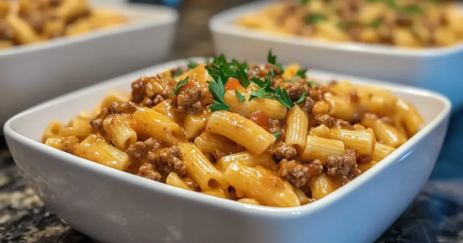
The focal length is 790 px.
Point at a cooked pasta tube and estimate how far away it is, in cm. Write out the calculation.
Pixel: (261, 185)
Endpoints: (225, 169), (300, 203)
Apparent size = sqrt((300 - 225)**2 + (203 - 169)**2) = 82 px
Real size ~ 3.7 cm
Depth = focal length * real size / apparent size = 790 * 3.7 / 82 = 35.6 cm
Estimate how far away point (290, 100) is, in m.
0.394
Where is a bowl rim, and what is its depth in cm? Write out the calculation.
Pixel: (204, 197)
Endpoints: (6, 135), (434, 128)
Apparent size = sqrt((434 - 6)**2 + (135 - 128)**2) = 428 px
Real size ~ 19.4 cm
Depth = focal length * real size / apparent size = 790 * 19.4 / 428 = 35.8 cm
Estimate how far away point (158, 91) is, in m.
0.414
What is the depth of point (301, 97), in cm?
39.9
